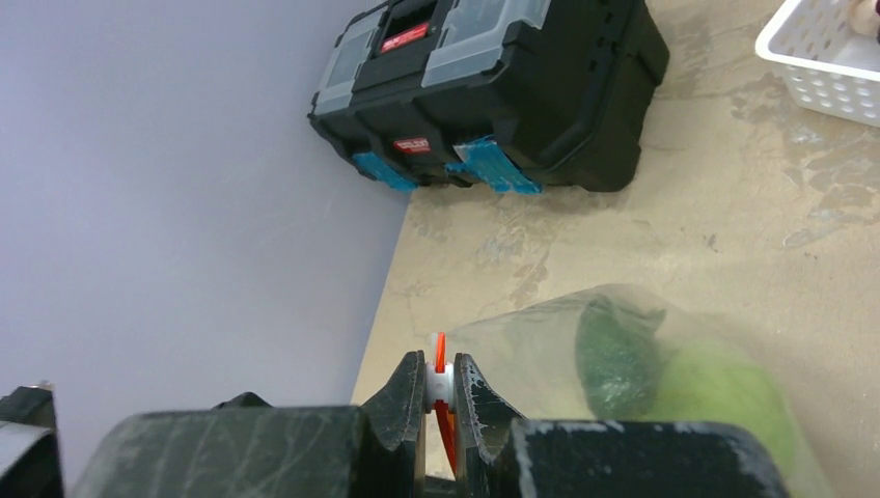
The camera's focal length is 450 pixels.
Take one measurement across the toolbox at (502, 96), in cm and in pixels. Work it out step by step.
Actual span ≈ 43.1 cm
Opposite edges: (314, 96), (652, 96)
Apparent span = 652 - 314 = 338 px
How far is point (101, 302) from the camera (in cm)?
51.3
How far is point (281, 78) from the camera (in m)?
0.639
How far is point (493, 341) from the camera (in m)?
0.513
